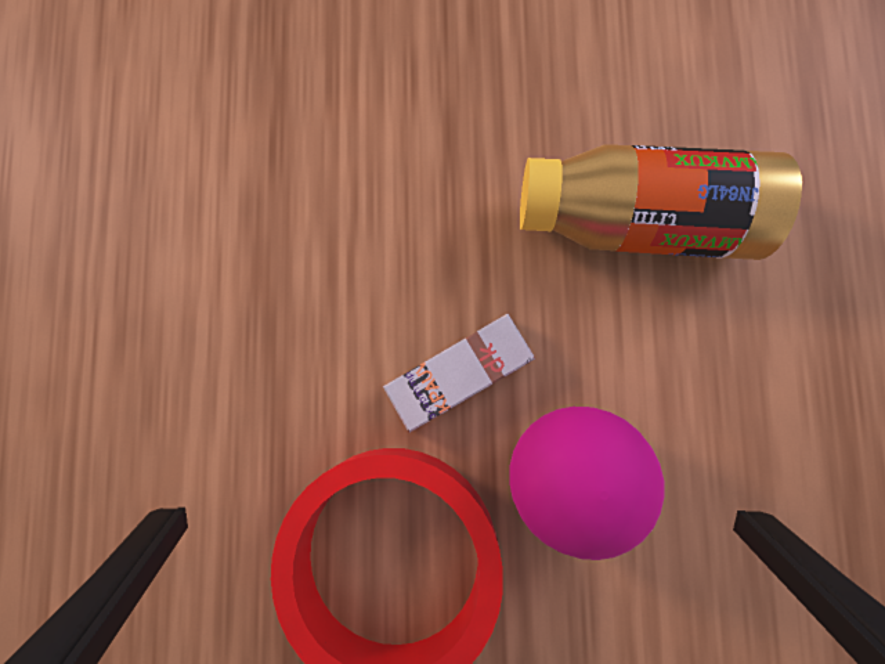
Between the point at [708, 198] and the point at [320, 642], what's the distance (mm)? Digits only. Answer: 231
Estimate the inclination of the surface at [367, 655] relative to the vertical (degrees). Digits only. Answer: 0
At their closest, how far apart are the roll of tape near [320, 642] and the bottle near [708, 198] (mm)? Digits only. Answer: 107
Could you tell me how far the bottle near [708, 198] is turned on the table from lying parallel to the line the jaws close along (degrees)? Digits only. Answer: 5
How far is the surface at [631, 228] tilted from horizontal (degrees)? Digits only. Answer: 53
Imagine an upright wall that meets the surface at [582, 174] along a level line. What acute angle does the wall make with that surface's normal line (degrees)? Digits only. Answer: 25
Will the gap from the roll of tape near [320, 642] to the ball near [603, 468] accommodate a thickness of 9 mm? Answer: Yes
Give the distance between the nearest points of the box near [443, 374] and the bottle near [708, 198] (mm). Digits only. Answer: 37
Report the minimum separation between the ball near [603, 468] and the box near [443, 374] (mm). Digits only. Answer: 23
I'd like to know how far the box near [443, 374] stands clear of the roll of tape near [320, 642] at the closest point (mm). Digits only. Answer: 9
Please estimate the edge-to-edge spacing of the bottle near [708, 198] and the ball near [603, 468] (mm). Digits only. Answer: 67
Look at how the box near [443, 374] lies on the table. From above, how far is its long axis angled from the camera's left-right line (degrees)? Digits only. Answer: 30
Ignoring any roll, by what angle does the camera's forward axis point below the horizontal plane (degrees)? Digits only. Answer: 83
